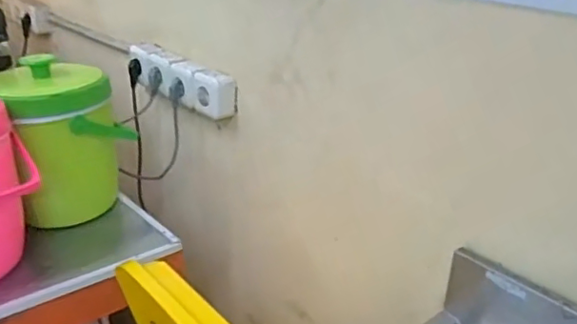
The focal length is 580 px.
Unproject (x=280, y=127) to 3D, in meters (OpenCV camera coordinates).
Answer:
(-0.014, -0.062, 1.019)

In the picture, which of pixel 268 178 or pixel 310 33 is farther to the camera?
pixel 268 178

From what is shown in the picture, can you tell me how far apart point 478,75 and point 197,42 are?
0.639 metres

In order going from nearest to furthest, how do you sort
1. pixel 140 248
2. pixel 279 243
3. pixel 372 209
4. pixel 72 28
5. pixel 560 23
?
pixel 560 23 < pixel 372 209 < pixel 140 248 < pixel 279 243 < pixel 72 28

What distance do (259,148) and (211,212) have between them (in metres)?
0.241

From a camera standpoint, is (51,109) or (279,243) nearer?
(51,109)

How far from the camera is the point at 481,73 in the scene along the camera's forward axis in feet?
2.369

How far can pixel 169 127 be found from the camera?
1.244 metres

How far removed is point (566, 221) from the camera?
689mm

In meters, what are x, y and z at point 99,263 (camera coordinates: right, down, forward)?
(-0.317, 0.170, 0.964)

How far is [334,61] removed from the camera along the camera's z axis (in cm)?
88.9

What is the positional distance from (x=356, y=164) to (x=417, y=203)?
12.0cm

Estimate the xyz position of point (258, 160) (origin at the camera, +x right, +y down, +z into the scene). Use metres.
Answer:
(-0.057, -0.003, 1.096)

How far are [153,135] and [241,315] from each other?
44.7 cm

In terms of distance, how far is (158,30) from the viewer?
1.293 metres

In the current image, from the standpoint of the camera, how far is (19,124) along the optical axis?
2.915ft

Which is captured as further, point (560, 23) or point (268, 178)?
point (268, 178)

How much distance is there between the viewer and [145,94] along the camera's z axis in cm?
125.8

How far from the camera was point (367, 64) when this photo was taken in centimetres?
84.9

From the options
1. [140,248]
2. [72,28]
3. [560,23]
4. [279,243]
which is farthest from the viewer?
[72,28]

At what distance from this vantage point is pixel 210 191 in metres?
1.227

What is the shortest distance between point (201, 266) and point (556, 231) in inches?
32.83

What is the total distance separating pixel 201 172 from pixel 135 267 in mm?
427
